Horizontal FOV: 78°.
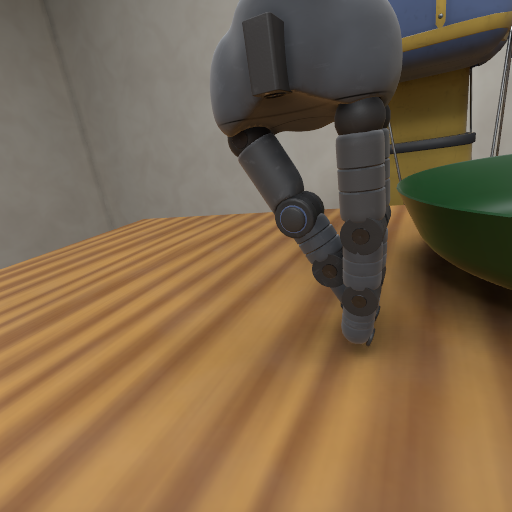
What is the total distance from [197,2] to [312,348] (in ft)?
11.51

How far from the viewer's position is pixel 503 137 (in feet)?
7.32

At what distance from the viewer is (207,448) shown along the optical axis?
16.0 centimetres

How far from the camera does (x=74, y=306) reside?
1.186 ft

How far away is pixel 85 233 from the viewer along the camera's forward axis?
399.4 centimetres

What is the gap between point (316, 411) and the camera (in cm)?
17.2

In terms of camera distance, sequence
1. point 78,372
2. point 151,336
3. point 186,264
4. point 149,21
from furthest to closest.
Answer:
1. point 149,21
2. point 186,264
3. point 151,336
4. point 78,372

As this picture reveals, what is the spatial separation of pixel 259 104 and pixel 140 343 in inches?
8.11

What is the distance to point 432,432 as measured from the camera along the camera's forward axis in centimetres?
15.0

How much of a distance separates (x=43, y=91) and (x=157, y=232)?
3988 millimetres

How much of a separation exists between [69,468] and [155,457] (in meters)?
0.04

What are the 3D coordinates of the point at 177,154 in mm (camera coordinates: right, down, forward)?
(-858, -1109, 3461)

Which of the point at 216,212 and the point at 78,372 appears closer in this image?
the point at 78,372

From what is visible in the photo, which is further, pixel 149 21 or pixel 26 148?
pixel 26 148

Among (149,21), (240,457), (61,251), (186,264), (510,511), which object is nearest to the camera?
(510,511)

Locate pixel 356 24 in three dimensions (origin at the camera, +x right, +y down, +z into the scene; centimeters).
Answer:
(4.6, -10.6, 14.5)

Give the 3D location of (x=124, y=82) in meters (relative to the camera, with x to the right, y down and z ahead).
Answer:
(-1.424, -1.878, 3.428)

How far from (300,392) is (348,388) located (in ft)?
0.09

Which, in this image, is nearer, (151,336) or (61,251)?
(151,336)

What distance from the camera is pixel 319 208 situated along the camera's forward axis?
0.21m

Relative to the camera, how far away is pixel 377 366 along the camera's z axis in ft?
0.65

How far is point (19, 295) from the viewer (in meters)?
0.43

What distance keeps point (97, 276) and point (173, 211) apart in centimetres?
344.8
